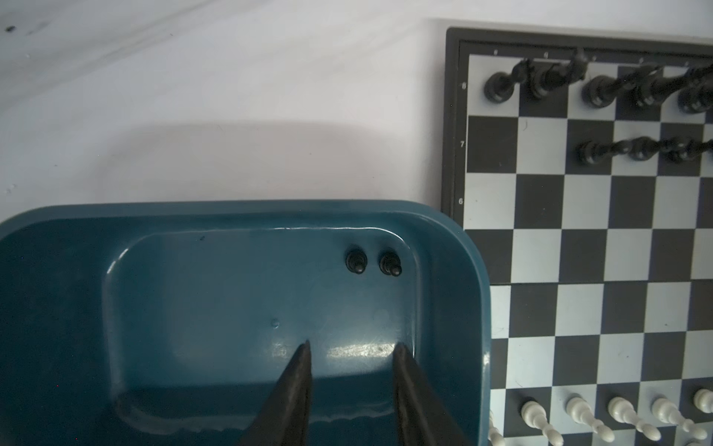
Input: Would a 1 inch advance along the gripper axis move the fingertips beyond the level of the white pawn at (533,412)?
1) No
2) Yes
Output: 1
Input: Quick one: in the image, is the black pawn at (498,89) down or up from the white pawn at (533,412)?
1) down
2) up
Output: 2
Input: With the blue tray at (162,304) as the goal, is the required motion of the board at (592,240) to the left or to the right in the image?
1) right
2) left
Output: 2
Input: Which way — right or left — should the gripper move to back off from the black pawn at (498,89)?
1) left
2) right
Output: 1
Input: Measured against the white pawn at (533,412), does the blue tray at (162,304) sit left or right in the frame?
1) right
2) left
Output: 2
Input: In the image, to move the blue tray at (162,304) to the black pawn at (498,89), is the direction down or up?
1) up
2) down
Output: 1
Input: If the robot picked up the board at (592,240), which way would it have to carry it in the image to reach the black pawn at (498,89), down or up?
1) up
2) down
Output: 1
